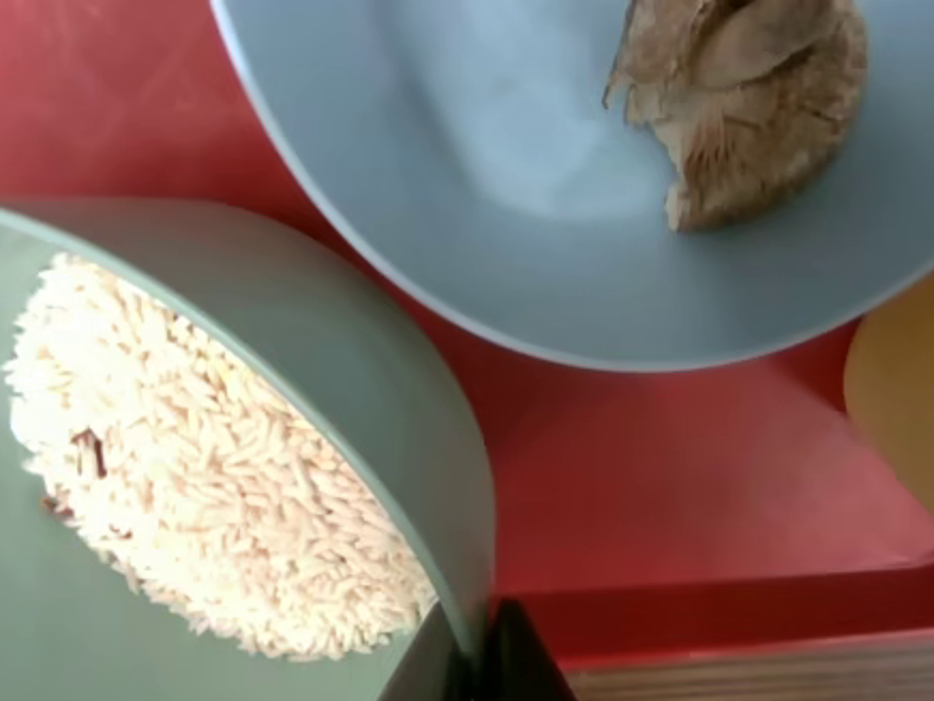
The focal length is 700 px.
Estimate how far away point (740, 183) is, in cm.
11.6
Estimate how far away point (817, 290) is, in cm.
10.7
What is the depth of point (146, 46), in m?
0.118
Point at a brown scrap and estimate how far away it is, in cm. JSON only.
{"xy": [740, 97], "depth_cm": 11.1}
